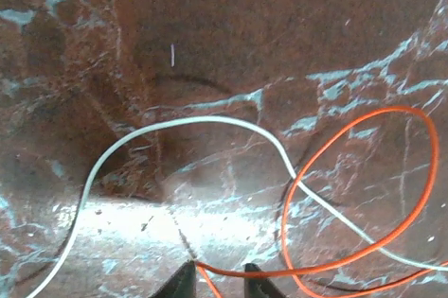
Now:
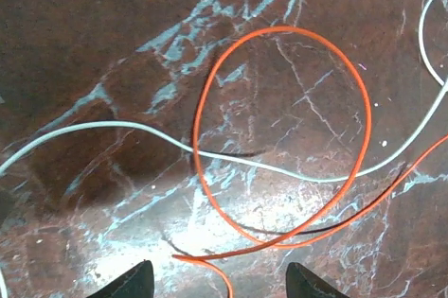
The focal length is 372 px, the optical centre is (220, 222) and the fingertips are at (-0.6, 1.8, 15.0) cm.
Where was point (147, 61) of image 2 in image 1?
[308, 89]
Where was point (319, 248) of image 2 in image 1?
out of view
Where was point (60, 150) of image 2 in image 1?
[195, 132]
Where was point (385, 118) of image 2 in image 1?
[443, 219]
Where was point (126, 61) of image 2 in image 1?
[292, 81]
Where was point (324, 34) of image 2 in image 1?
[441, 132]
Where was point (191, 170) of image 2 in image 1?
[285, 198]
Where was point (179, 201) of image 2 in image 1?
[261, 220]
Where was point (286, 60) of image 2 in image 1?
[406, 139]
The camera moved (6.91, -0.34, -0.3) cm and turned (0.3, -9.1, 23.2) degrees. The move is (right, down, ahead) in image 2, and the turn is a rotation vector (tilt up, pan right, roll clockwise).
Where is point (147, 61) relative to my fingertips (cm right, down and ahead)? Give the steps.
Match in image 1: (308, 89)
Lens distortion: small
Without the rotation = (308, 89) rotated by (-0.3, 9.1, -23.2) degrees = (308, 49)
Parallax in x = 308 - 147 = 161 px
Pixels from centre = 308 - 220 = 88 px
Depth = (focal length × move right - pixels from centre × move ahead) / parallax = (372 × 6.91 - 88 × (-0.3)) / 161 = (2570.52 - (-26.4)) / 161 = 2596.92 / 161 = 16.1 cm
Right of the camera = (x - centre x) × depth / focal length = (147 - 220) × 16.1 / 372 = -3.2 cm
Down from the camera = (y - centre y) × depth / focal length = (61 - 222) × 16.1 / 372 = -7.0 cm
Offset = (right, down, depth) - fingertips = (-3.2, -7.0, 16.1) - (-0.6, 1.8, 15.0) = (-2.6, -8.8, 1.1) cm
If I closed now, would that point be between the fingertips? no
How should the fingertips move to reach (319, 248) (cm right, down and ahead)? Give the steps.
Match in image 1: out of view, so can't triangulate
Depth ≈ 23.2 cm
Right of the camera = (x - centre x) × depth / focal length = (319 - 220) × 23.2 / 372 = 6.2 cm
Down from the camera = (y - centre y) × depth / focal length = (248 - 222) × 23.2 / 372 = 1.6 cm
Offset = (right, down, depth) - fingertips = (6.2, 1.6, 23.2) - (-0.6, 1.8, 15.0) = (6.8, -0.2, 8.2) cm
If I closed now, would that point be between the fingertips? no
